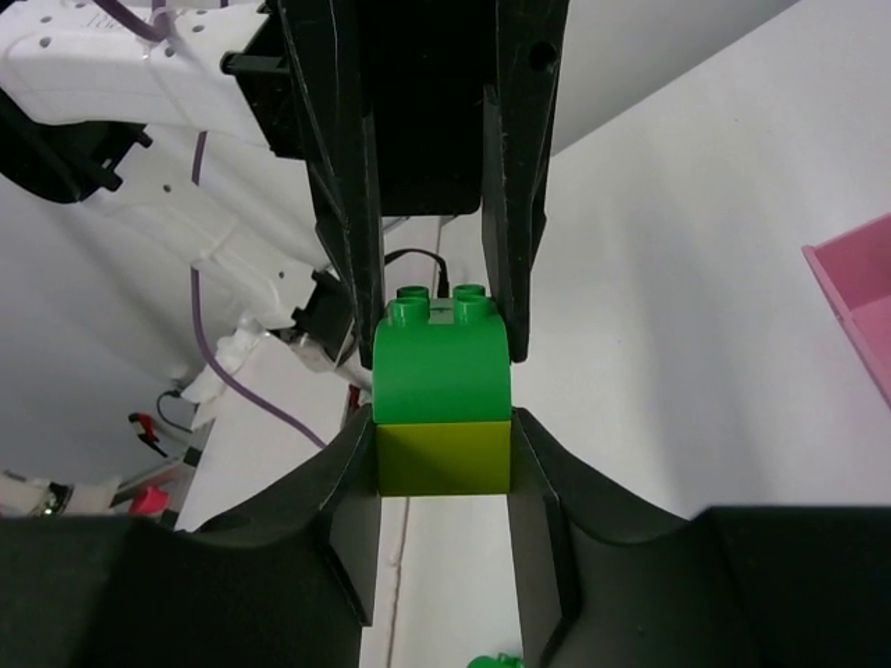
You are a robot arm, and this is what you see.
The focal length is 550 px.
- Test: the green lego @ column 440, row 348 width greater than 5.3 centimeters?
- No.
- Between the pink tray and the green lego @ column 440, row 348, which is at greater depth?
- The pink tray.
